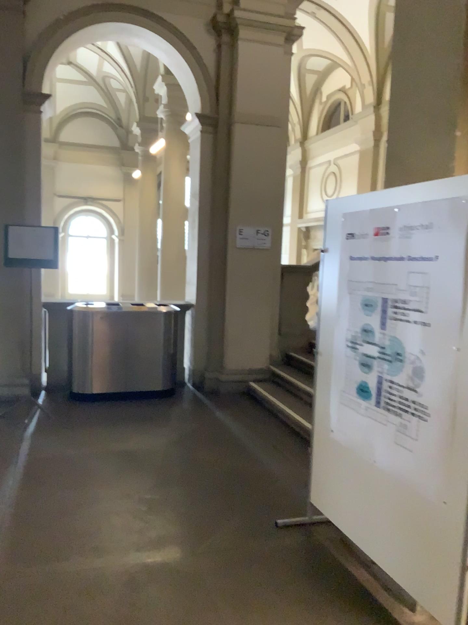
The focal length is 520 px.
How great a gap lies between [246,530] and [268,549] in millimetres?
225

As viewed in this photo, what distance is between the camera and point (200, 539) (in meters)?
2.92

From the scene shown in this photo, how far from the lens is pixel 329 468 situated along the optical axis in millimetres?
3004

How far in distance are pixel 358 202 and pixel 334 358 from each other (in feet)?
2.87

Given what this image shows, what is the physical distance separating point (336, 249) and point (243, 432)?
94.5 inches

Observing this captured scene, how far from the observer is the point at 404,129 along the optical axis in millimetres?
2627

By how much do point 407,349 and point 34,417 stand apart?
3688 millimetres

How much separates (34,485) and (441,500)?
262cm

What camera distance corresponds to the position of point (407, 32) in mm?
2623

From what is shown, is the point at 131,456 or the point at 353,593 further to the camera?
the point at 131,456

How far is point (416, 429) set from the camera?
7.37 ft

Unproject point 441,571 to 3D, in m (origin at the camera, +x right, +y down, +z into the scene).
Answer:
(0.83, 1.05, 2.11)

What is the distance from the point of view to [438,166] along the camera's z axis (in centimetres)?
237

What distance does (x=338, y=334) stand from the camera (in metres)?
2.90

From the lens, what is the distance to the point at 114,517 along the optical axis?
313 cm

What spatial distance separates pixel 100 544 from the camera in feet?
9.33

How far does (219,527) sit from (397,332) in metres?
1.59

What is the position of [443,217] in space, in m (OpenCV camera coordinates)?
(0.84, -0.37, 2.10)

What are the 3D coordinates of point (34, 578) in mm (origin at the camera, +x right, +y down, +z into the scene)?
(-972, 1295, 2531)
